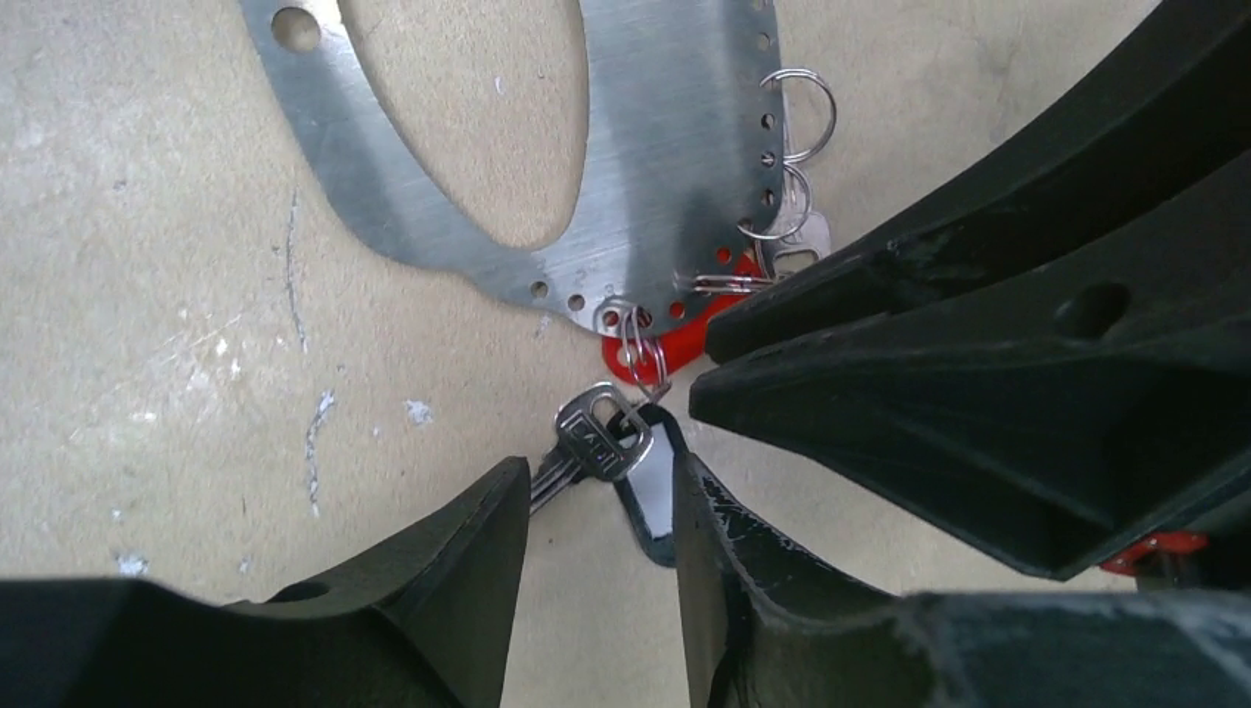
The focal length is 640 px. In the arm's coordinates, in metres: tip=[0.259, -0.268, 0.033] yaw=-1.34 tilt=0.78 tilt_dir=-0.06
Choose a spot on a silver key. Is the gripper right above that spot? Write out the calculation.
Silver key: pixel (598, 437)
Going straight down, the gripper lands at: (586, 450)
Offset right in the image ≈ 0.003 m
Offset up in the image ≈ 0.003 m
Image right, in the arm's axes = (cos(yaw), sin(yaw)) = (cos(-1.34), sin(-1.34)) = (0.229, -0.973)
Image up, in the arm's axes = (-sin(yaw), cos(yaw)) = (0.973, 0.229)
Move = offset right × image right + offset up × image up = 0.003 × (0.229, -0.973) + 0.003 × (0.973, 0.229) = (0.004, -0.002) m
Goal = tip + move = (0.259, -0.268) + (0.004, -0.002) = (0.263, -0.270) m
Distance to move = √(0.004² + (-0.002)²) = 0.004 m
Lined up (within 0.02 m)? 0.004 < 0.02, so yes
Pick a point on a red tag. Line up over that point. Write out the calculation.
Red tag: pixel (670, 350)
Going straight down, the gripper lands at: (586, 450)
Offset right in the image ≈ 0.022 m
Offset up in the image ≈ 0.026 m
Image right, in the arm's axes = (cos(yaw), sin(yaw)) = (cos(-1.34), sin(-1.34)) = (0.229, -0.973)
Image up, in the arm's axes = (-sin(yaw), cos(yaw)) = (0.973, 0.229)
Move = offset right × image right + offset up × image up = 0.022 × (0.229, -0.973) + 0.026 × (0.973, 0.229) = (0.030, -0.015) m
Goal = tip + move = (0.259, -0.268) + (0.030, -0.015) = (0.289, -0.283) m
Distance to move = √(0.030² + (-0.015)²) = 0.034 m
Lined up already (within 0.02 m)? 0.034 ≥ 0.02, so no
